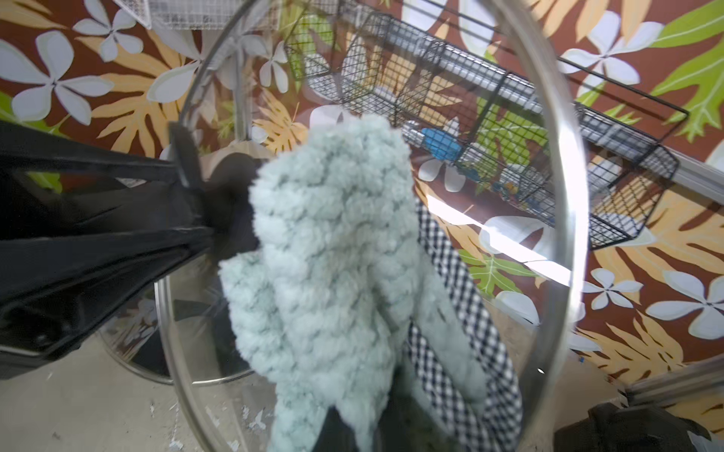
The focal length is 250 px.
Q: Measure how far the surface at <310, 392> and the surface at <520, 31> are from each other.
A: 5.1 inches
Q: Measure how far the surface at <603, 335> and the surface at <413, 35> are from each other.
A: 27.7 inches
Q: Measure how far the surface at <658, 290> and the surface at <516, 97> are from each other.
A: 16.9 inches
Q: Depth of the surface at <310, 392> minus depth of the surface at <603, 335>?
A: -19.1 inches
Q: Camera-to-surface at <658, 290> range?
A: 18.4 inches
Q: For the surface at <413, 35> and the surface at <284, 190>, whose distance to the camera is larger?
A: the surface at <413, 35>
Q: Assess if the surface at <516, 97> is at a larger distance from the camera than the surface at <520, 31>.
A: yes
